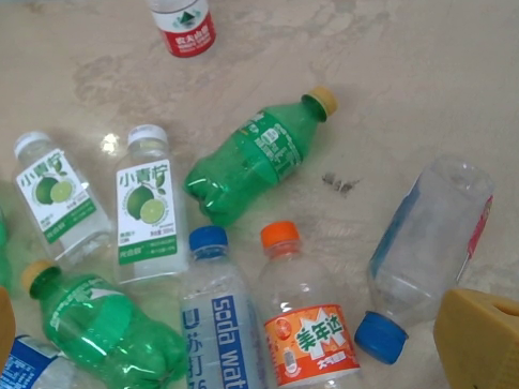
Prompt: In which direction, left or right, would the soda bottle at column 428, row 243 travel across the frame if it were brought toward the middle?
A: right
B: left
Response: B: left

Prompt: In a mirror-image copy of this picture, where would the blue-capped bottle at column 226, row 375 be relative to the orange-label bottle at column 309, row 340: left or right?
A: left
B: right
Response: B: right

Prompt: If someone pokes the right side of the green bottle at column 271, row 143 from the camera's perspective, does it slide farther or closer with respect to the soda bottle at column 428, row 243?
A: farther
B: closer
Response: A: farther

